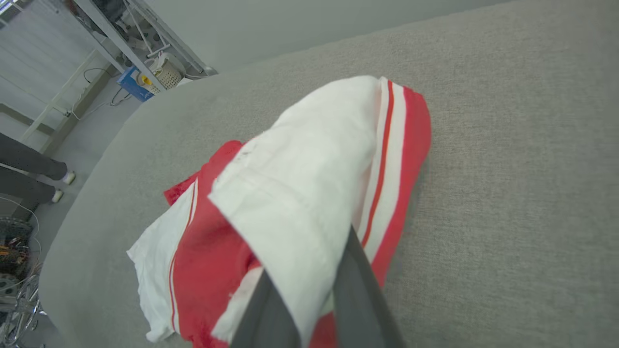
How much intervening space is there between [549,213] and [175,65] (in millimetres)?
1640

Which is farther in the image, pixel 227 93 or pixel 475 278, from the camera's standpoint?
pixel 227 93

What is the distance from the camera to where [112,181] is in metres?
0.399

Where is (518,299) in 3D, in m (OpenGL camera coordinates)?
(0.110, -0.067, -0.120)

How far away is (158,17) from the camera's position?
24.21 inches

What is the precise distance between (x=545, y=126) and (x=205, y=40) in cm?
73.7

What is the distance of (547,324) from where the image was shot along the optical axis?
11.1 cm

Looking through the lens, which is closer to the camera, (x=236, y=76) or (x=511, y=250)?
(x=511, y=250)

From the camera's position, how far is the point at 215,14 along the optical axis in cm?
55.1

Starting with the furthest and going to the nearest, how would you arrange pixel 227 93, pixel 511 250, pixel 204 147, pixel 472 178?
1. pixel 227 93
2. pixel 204 147
3. pixel 472 178
4. pixel 511 250

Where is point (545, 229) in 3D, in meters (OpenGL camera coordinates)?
(0.132, -0.032, -0.128)

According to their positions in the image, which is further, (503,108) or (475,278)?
(503,108)

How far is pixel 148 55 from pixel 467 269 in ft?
8.157

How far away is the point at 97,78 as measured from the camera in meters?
2.222

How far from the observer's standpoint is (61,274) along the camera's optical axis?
359mm

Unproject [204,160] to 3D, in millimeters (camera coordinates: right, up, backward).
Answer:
(-128, 15, -293)

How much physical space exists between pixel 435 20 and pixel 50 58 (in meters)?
3.120

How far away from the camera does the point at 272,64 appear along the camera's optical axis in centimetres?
34.9

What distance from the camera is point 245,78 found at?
0.359 metres

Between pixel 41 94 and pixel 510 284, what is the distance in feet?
10.398

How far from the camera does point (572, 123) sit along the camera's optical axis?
14.5 centimetres

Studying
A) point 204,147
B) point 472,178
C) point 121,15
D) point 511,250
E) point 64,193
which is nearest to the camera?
point 511,250

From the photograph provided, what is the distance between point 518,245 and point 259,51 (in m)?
0.652
